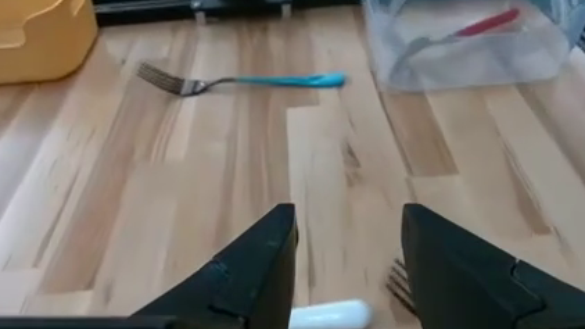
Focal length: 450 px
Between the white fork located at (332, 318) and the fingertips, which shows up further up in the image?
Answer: The fingertips
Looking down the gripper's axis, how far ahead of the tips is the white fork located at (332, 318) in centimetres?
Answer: About 11.5 centimeters
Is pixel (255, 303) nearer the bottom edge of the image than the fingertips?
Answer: Yes
